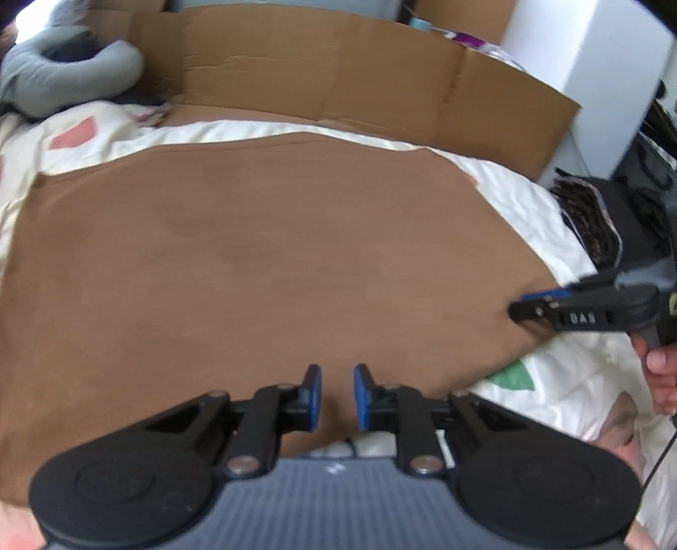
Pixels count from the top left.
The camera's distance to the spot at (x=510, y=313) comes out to 9.8 inches.
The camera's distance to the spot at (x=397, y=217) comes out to 12.1 inches.
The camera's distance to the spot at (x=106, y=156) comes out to 11.5 inches.
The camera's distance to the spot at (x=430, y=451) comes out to 2.4 inches.
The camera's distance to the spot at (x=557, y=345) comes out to 9.6 inches.
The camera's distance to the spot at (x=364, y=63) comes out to 16.8 inches.
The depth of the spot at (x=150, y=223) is 9.6 inches.
